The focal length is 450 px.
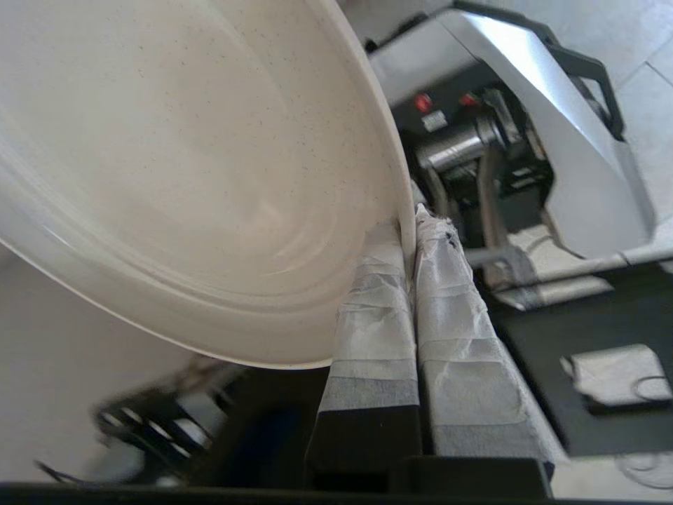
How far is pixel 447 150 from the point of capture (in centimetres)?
89.0

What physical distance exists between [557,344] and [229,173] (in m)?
0.226

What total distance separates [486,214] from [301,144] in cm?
68.6

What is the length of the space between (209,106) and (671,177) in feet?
3.781

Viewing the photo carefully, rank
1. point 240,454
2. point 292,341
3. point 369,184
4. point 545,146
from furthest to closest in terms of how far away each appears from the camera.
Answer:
point 545,146
point 240,454
point 292,341
point 369,184

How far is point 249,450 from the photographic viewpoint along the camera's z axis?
361mm

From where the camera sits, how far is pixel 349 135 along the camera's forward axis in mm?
152

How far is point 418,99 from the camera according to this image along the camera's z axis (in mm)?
832

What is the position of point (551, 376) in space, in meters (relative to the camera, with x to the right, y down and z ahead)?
(0.148, 0.085, 0.298)

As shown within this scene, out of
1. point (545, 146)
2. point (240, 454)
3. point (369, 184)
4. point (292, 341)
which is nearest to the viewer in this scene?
point (369, 184)

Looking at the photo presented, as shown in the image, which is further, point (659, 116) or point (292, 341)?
point (659, 116)

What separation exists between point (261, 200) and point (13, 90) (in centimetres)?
11.7

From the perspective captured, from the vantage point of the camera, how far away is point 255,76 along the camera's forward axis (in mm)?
164

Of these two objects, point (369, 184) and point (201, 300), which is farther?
point (201, 300)

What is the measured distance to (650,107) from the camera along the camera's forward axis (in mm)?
911

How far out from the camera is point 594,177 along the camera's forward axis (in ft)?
2.663

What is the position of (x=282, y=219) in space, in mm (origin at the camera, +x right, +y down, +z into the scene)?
(-24, -15, 207)

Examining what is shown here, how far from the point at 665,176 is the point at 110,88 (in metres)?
1.168

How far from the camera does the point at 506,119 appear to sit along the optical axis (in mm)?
871

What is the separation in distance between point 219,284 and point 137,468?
0.402 metres

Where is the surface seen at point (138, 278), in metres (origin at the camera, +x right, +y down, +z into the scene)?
(-0.107, 0.014, 0.255)

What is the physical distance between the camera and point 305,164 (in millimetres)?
180

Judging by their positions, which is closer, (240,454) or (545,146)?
(240,454)
